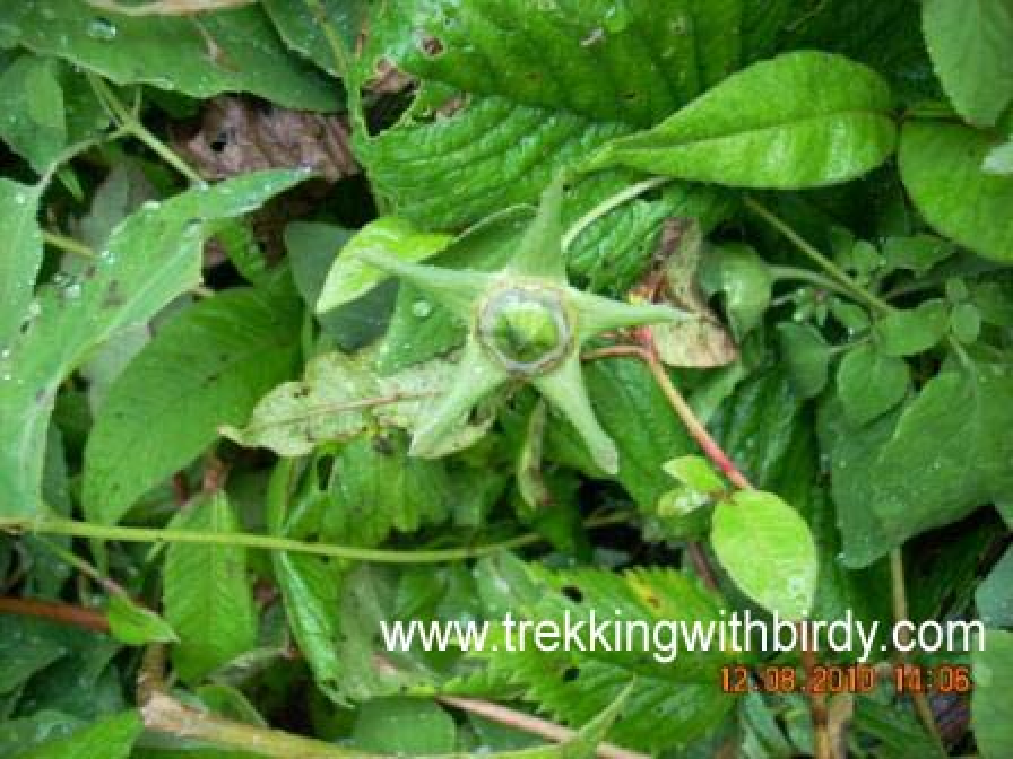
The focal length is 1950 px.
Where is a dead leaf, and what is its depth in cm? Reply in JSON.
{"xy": [267, 141], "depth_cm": 39.2}
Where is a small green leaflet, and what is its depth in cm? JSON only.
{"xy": [772, 127], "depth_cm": 33.0}
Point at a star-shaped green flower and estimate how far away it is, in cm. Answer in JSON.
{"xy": [523, 330], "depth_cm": 30.5}
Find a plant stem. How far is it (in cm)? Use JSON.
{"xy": [907, 640], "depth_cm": 36.5}
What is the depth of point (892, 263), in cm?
34.8
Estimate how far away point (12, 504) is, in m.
0.34
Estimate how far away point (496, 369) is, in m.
0.31
